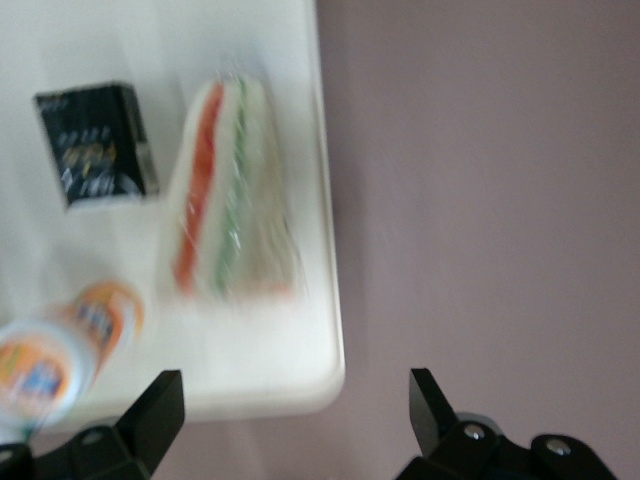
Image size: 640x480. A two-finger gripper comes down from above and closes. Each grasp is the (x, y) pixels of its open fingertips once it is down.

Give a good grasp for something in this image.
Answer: [[93, 77], [120, 214]]

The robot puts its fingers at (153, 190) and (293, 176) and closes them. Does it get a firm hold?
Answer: Yes

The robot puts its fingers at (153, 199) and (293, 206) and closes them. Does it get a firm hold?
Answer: Yes

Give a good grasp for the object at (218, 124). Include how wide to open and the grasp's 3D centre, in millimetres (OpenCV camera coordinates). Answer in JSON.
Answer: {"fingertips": [[158, 202], [288, 198]], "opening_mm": 83, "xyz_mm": [-65, -26, 246]}

